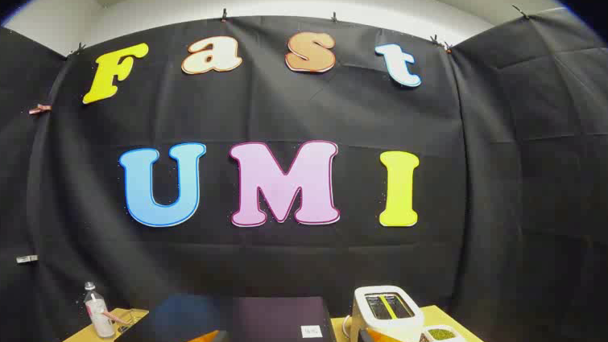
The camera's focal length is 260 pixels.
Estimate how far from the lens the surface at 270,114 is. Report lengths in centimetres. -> 88.9 cm
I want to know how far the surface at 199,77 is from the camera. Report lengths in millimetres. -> 871 mm
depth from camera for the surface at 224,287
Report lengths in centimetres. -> 74.8 cm
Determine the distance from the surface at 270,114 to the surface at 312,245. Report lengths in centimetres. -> 52.7 cm
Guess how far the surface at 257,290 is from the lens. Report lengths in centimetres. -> 76.3 cm
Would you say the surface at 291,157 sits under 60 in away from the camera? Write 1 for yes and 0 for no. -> 1
